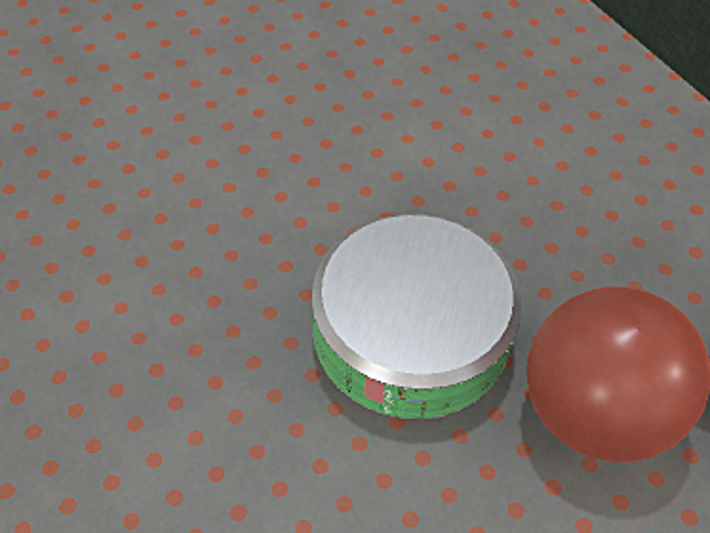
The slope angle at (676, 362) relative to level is 29°.
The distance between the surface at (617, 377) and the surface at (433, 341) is 7 centimetres.
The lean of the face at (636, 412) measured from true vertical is 38°.
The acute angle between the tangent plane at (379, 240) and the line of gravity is 90°.
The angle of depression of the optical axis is 54°.
